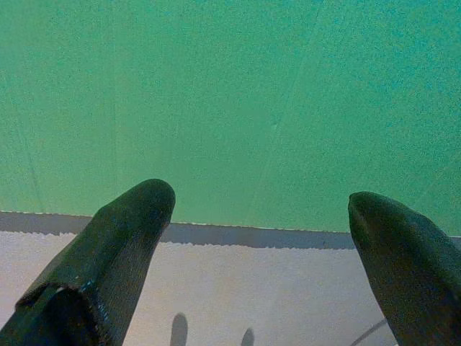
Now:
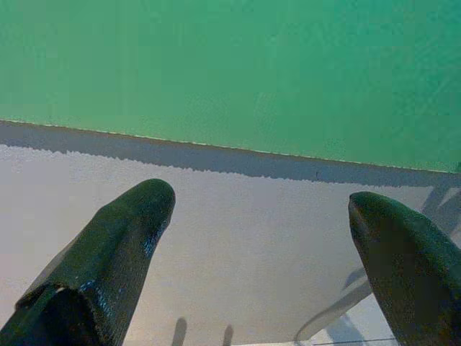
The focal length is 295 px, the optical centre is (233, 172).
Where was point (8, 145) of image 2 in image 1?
out of view
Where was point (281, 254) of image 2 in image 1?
[289, 316]
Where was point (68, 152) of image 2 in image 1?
[60, 234]
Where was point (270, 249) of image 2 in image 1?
[278, 312]
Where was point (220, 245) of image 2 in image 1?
[224, 310]
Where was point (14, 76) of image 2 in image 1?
[3, 173]
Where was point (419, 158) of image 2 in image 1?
hidden
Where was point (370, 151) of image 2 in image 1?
hidden
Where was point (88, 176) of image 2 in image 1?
hidden
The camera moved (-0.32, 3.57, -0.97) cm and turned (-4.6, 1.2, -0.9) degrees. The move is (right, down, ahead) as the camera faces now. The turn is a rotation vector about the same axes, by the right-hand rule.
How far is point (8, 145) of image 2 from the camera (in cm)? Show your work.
Same point in image 1: out of view, so can't triangulate
Estimated depth ≈ 18.4 cm
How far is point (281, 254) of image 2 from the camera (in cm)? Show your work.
Same point in image 1: (289, 316)
Lens distortion: small
Without the rotation = (289, 316) rotated by (4.6, -1.2, 0.9) degrees = (279, 288)
Shift in y = 288 − 254 = 34 px
Pixels from centre = 288 − 172 = 116 px
Depth = (focal length × move down − pixels from centre × move ahead) / shift = (295 × 3.57 − 116 × (-0.97)) / 34 = (1053.15 − (-112.52)) / 34 = 1165.67 / 34 = 34.3 cm
